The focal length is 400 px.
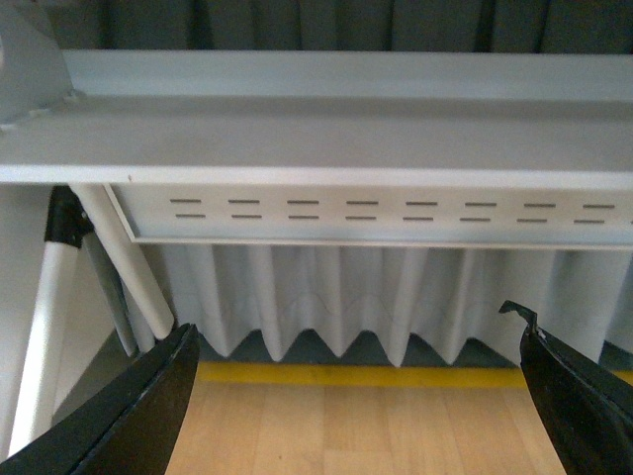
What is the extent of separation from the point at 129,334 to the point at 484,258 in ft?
2.230

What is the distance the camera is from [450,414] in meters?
0.710

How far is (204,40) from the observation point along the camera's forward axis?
542mm

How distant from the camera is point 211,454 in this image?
651 millimetres

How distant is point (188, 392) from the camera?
0.092m

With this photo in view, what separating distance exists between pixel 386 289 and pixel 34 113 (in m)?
0.594

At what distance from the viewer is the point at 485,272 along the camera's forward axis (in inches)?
28.72

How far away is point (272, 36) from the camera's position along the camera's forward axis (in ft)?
1.748

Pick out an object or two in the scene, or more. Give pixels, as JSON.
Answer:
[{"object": "desk", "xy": [346, 143]}, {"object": "yellow strip", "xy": [346, 374]}]

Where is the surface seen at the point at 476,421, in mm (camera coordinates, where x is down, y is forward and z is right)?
(316, 696, 284)

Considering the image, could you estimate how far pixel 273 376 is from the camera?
2.582 feet

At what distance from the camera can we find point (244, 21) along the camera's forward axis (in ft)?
1.711

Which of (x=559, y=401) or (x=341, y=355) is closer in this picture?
(x=559, y=401)

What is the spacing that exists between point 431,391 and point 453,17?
2.059 feet

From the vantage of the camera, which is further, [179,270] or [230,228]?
[179,270]

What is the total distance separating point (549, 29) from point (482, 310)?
1.511 feet

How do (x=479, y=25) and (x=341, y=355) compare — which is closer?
(x=479, y=25)

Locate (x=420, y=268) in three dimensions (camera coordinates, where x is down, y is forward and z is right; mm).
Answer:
(44, 688, 182)
